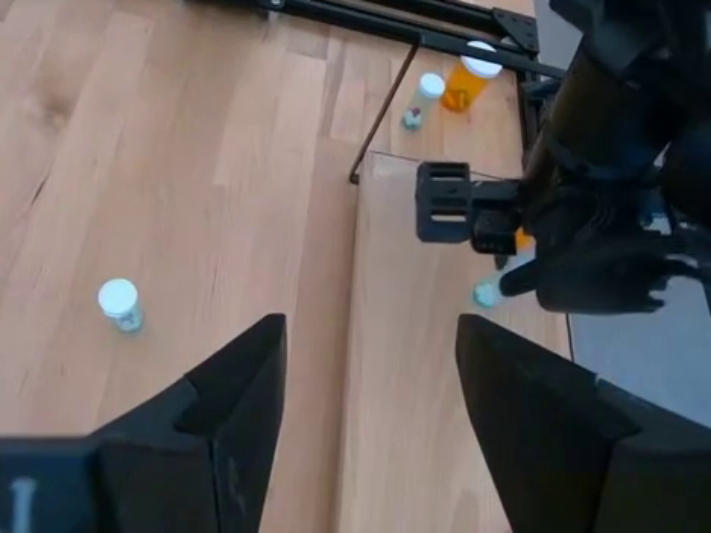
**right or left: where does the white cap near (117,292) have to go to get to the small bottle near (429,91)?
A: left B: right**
B

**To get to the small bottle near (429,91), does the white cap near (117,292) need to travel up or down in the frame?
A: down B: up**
B

